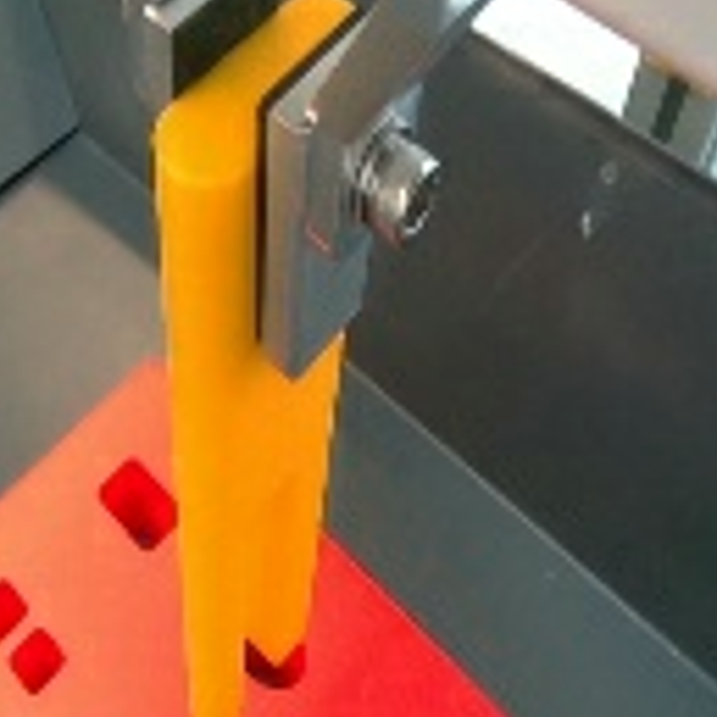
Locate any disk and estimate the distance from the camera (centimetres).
I can't tell, because I don't see any disk.
